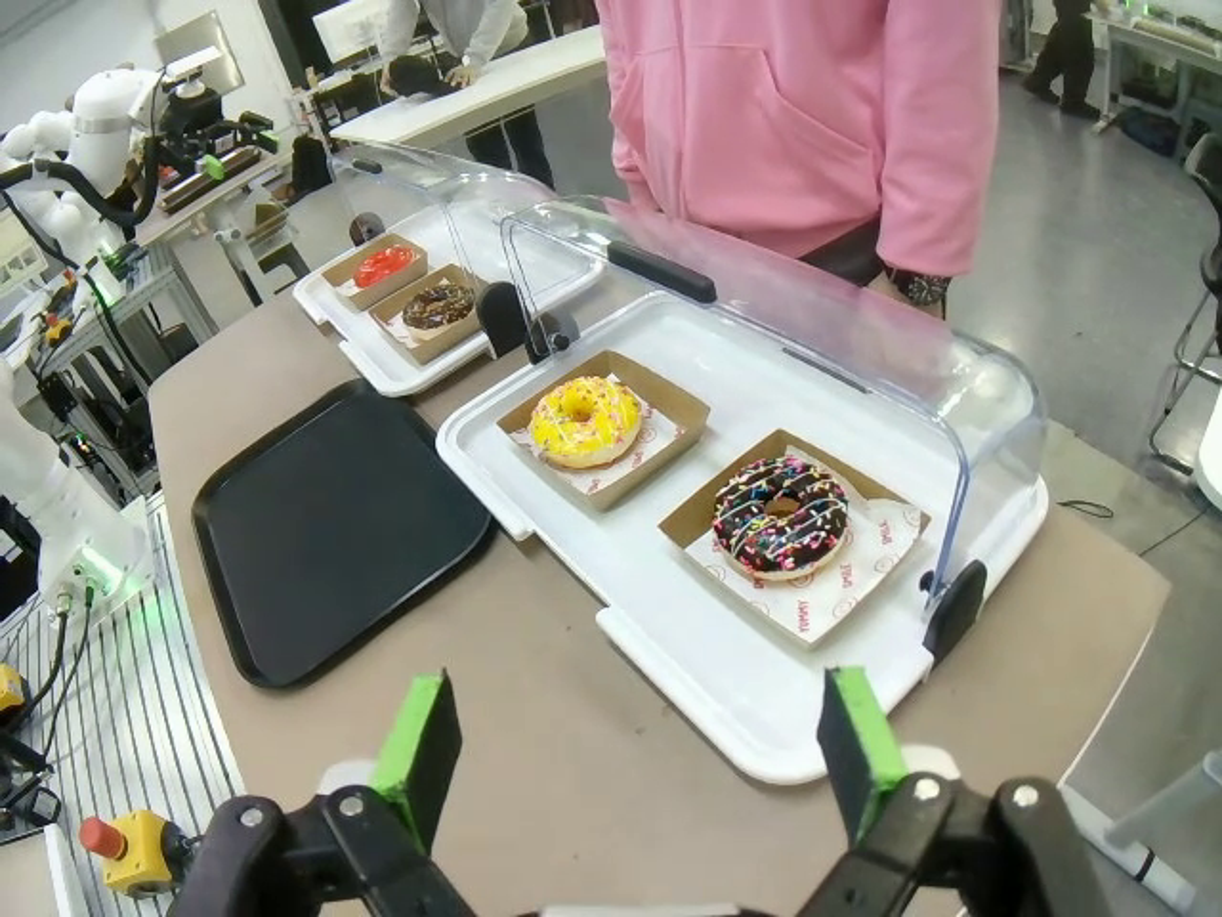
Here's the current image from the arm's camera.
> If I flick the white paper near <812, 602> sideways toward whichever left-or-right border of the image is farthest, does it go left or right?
left
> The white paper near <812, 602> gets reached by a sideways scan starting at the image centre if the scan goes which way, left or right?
right
